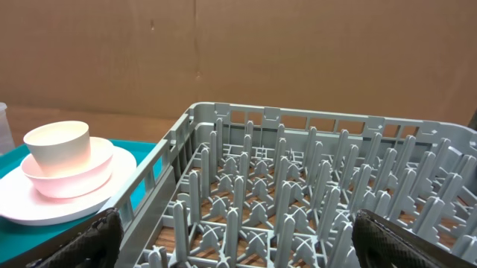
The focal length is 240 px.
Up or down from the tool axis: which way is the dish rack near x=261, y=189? Move down.
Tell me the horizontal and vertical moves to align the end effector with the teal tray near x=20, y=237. Shift it 26 centimeters left and 16 centimeters down.
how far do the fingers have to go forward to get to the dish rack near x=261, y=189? It's 22 centimeters.
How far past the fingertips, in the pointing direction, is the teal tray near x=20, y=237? The teal tray near x=20, y=237: 14 centimeters.
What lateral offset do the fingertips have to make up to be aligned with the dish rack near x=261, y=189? My estimate is 4 centimeters right.
